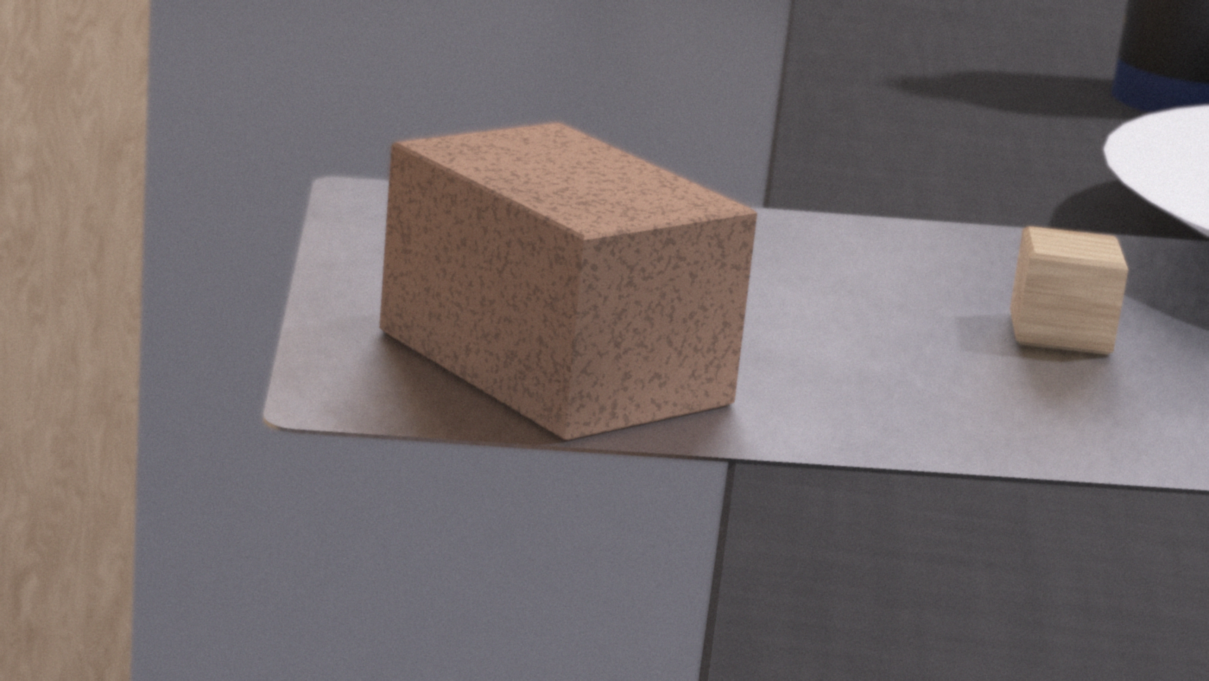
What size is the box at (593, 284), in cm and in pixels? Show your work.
Physical size ~ 9.6 cm
Opposite edges: (383, 260), (746, 303)
Apparent size = sqrt((746 - 383)**2 + (303 - 260)**2) = 366 px
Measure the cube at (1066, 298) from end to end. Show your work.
Physical size ~ 3.4 cm
Opposite edges: (1061, 348), (1075, 231)
Apparent size = sqrt((1075 - 1061)**2 + (348 - 231)**2) = 118 px
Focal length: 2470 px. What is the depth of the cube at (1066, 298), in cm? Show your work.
Depth = focal length * physical size / apparent size = 2470 * 3.4 / 118 = 71.2 cm
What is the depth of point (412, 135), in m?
3.371
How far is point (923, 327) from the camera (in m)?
0.685
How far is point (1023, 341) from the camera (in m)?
0.678
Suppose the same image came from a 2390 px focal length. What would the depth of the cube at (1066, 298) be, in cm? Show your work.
Depth = focal length * physical size / apparent size = 2390 * 3.4 / 118 = 68.9 cm
